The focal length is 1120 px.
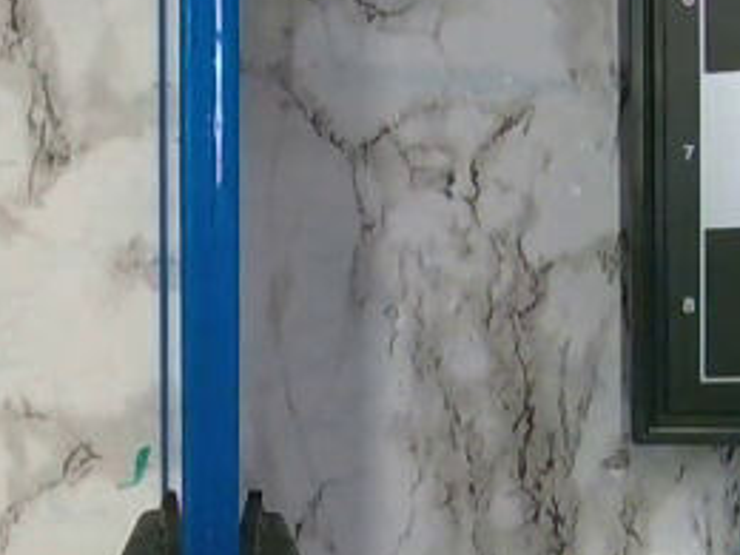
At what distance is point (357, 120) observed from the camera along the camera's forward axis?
1.008ft

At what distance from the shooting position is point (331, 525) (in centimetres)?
30.7

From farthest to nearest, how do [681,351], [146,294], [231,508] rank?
[146,294] → [681,351] → [231,508]

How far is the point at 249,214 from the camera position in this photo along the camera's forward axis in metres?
0.312

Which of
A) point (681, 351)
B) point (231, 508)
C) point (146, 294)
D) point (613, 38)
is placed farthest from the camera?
point (146, 294)

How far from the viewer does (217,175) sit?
108 mm

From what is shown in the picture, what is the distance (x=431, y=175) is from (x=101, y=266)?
0.098m

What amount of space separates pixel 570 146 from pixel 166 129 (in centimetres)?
11.0

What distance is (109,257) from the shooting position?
0.320 metres

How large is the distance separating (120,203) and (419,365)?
0.097 m

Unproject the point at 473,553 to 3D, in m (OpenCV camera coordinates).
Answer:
(0.028, 0.075, 0.300)

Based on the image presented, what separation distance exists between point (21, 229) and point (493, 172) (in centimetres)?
13.8

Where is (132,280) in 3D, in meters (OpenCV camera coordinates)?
(-0.069, 0.001, 0.319)

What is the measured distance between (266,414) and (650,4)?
143 mm

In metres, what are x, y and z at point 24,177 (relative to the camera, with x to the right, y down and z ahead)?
(-0.102, -0.029, 0.325)

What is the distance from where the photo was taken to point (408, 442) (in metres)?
0.303

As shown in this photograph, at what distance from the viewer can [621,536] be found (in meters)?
0.293

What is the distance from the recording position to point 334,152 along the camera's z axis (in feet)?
1.012

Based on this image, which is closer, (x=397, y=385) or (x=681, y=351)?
(x=681, y=351)

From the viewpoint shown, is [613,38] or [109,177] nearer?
[613,38]

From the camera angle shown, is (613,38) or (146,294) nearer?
(613,38)

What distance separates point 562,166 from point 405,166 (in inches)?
1.60

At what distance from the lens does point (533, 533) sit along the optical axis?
297 mm
